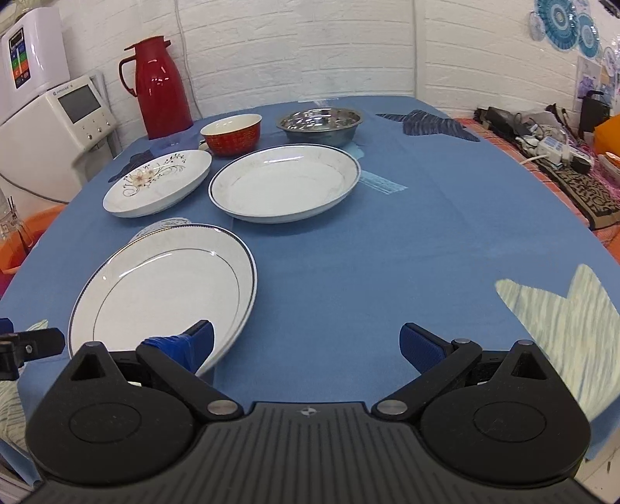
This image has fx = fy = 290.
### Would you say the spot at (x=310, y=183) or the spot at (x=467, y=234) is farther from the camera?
The spot at (x=310, y=183) is farther.

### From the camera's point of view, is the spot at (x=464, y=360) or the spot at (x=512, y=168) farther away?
The spot at (x=512, y=168) lies farther out.

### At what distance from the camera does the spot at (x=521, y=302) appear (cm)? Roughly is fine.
The spot at (x=521, y=302) sits about 19 centimeters away.

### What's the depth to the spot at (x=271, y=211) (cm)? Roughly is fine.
31 centimeters.

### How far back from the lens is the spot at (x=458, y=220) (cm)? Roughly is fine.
Its depth is about 28 centimeters.

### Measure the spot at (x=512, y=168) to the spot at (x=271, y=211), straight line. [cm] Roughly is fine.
Close to 38 centimeters.

